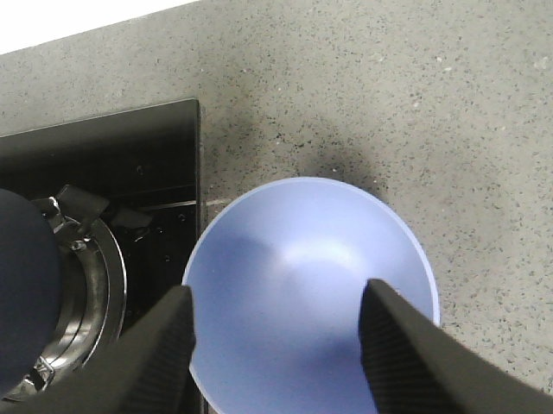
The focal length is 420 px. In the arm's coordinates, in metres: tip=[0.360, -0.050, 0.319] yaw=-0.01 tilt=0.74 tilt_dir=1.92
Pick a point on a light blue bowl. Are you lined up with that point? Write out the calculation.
Light blue bowl: at (279, 269)
Where the gripper would land if lowered vertically: (367, 328)
Error right in the picture ≈ -0.058 m
Error up in the picture ≈ 0.043 m
Picture right, in the arm's axes = (cos(yaw), sin(yaw)) = (cos(-0.01), sin(-0.01)) = (1.000, -0.010)
Picture up, in the arm's axes = (-sin(yaw), cos(yaw)) = (0.010, 1.000)
Move = error right × picture right + error up × picture up = -0.058 × (1.000, -0.010) + 0.043 × (0.010, 1.000) = (-0.058, 0.044) m
Target = tip + move = (0.360, -0.050) + (-0.058, 0.044) = (0.302, -0.006) m
Distance to move = √((-0.058)² + 0.044²) = 0.073 m
Lined up (within 0.02 m)? 0.073 ≥ 0.02, so no
